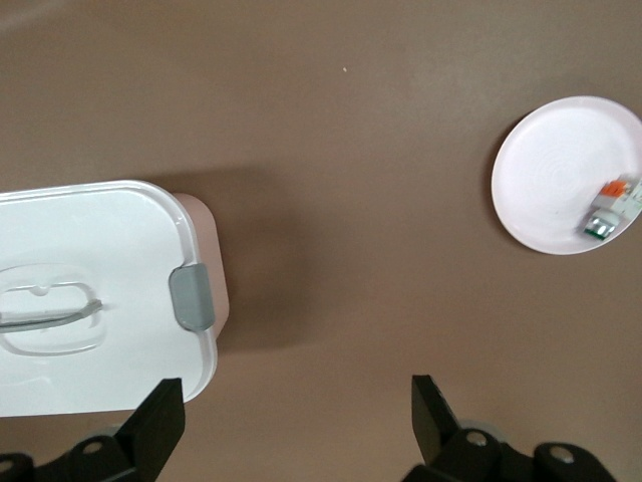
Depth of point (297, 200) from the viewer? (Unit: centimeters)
50.5 cm

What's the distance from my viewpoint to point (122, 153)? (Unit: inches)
20.0 in

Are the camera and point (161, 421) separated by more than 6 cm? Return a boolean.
true

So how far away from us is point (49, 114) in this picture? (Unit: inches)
19.9 in

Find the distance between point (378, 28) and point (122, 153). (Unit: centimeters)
36.0 cm

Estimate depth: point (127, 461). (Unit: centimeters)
9.9 cm

